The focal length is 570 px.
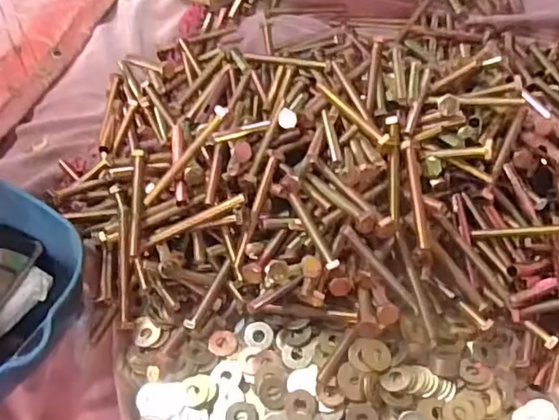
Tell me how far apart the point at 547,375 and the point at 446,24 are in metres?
0.45

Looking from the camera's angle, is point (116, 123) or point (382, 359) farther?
point (116, 123)

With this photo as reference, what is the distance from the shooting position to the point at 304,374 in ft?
1.45

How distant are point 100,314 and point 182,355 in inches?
3.37

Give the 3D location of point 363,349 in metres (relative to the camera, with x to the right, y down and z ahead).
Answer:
(0.066, 0.111, 0.444)

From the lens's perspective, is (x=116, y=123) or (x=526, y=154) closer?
(x=526, y=154)

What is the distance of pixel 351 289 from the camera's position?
464mm

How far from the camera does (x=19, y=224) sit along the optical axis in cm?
50.4

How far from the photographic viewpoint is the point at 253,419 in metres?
0.43

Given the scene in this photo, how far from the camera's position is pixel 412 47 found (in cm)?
67.9

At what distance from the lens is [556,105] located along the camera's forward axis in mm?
609

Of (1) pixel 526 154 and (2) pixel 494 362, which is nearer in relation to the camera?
(2) pixel 494 362

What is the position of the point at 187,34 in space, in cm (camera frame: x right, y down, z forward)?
(-11.6, -21.5, 73.4)

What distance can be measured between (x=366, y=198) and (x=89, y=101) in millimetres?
361

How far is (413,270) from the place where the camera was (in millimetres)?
479

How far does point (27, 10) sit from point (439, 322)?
2.093ft

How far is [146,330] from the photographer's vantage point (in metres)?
0.48

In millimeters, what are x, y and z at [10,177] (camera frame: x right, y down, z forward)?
(-285, -33, 600)

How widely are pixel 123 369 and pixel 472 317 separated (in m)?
0.29

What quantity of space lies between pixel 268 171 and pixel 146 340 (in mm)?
177

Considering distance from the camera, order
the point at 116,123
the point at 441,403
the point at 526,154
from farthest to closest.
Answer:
1. the point at 116,123
2. the point at 526,154
3. the point at 441,403

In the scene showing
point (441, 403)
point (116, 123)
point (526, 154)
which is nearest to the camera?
point (441, 403)

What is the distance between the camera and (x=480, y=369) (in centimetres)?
45.7
